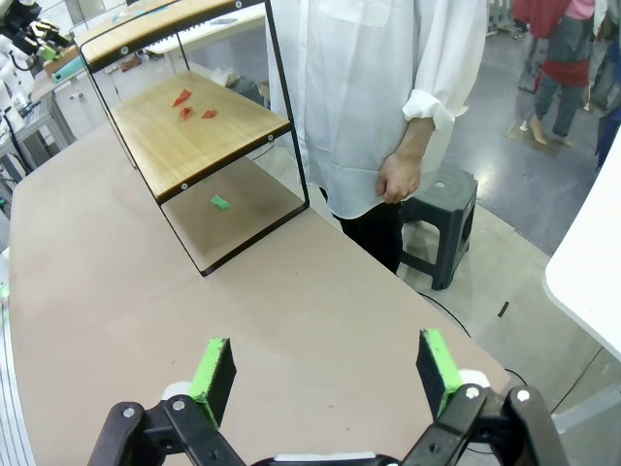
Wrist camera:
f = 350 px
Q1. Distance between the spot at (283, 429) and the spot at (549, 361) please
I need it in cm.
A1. 117.7 centimeters

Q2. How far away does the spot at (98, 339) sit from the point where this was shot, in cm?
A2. 45.4 centimeters

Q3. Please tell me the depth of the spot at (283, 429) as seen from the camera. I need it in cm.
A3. 35.4 centimeters

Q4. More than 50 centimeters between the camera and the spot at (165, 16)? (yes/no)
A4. no

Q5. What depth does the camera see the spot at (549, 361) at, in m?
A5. 1.042 meters

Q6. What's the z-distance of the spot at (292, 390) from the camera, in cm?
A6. 38.4 centimeters

